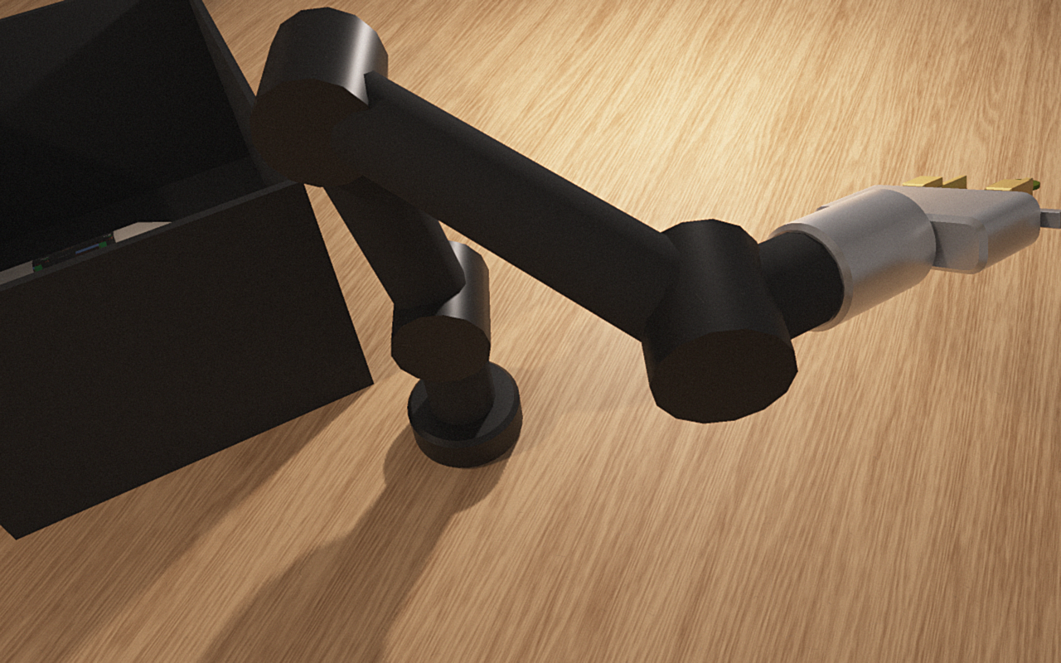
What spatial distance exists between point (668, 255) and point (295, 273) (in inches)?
12.88

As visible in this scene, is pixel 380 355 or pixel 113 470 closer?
pixel 113 470

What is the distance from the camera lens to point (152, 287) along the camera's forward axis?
1.954ft

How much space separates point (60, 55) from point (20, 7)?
2.032ft

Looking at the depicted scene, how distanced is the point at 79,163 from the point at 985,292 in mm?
893

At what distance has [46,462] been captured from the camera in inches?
25.54

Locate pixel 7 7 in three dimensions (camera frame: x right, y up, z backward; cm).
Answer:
(-79.1, 49.0, -132.9)

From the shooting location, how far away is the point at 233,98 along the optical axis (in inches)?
33.32

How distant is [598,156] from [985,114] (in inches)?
16.30

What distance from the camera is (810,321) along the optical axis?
17.34 inches

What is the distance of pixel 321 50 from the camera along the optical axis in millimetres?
459

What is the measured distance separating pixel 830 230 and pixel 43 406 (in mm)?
533

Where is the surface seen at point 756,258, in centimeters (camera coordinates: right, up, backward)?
(11.0, 3.6, -42.8)

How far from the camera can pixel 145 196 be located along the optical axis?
96.7 centimetres

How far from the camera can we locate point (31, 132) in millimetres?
876

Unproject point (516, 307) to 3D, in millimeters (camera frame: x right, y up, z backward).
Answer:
(-13, 22, -805)

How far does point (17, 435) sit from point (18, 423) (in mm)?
12

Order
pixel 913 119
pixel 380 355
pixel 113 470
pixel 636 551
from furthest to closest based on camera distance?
pixel 913 119 > pixel 380 355 > pixel 113 470 > pixel 636 551

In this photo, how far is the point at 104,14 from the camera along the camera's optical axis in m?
0.84

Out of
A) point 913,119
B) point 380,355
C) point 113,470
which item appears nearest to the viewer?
point 113,470

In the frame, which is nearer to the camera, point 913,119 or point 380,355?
point 380,355

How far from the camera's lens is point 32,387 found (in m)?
0.60

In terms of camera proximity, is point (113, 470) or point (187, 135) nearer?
point (113, 470)
